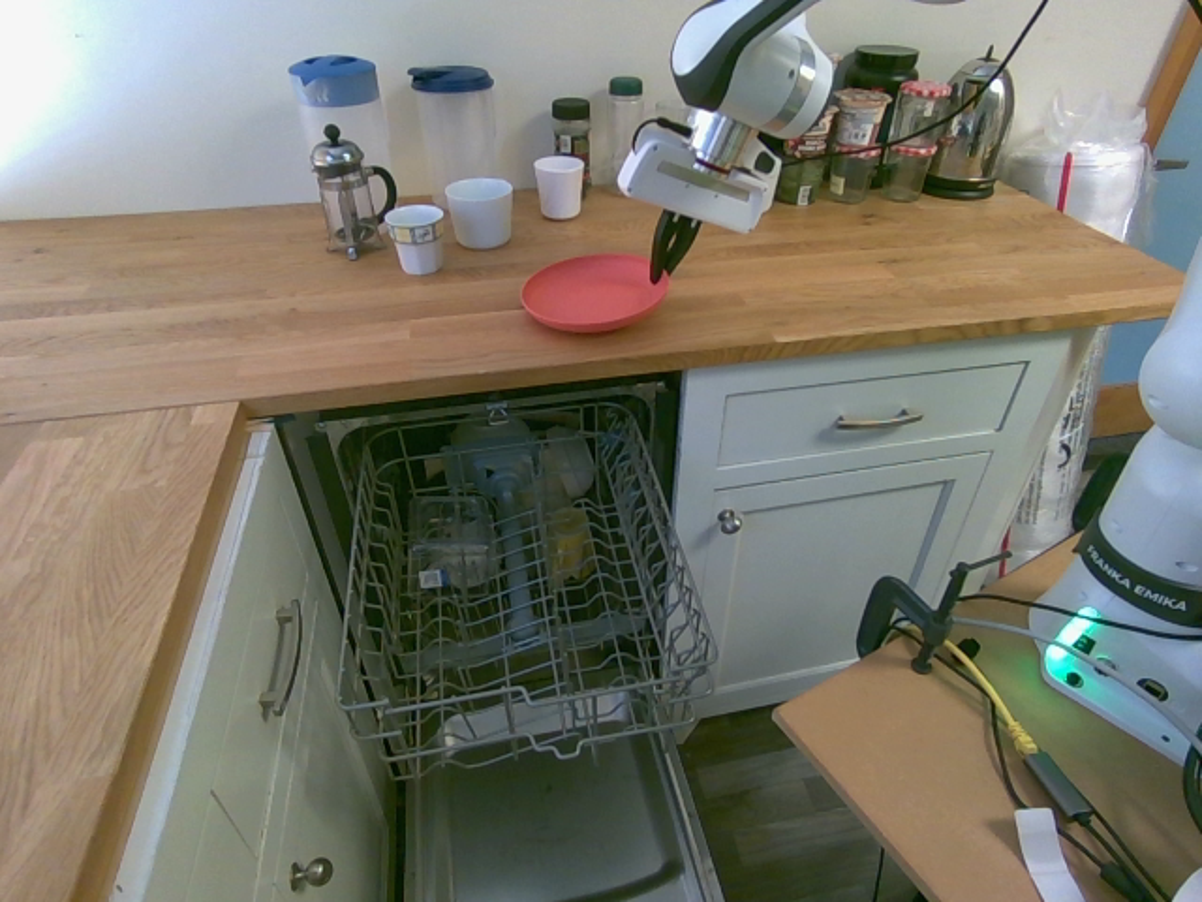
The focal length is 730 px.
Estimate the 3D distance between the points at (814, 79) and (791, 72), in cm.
2.9
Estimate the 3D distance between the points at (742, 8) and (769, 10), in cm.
3.3
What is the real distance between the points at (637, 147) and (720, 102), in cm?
14.4
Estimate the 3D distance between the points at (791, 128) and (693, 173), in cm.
14.4
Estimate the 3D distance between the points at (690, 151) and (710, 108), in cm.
11.7
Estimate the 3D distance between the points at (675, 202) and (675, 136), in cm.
7.6
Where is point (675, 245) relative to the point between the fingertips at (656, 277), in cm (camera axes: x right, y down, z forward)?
2.2, -3.5, -2.9
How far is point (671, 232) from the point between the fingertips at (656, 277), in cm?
6.8
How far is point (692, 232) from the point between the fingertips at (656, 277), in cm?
7.6
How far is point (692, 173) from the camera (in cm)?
90.1
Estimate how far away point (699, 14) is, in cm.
72.6
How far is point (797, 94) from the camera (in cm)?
75.6
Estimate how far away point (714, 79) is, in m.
0.72
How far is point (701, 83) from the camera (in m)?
0.73
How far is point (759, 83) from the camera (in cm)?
73.8
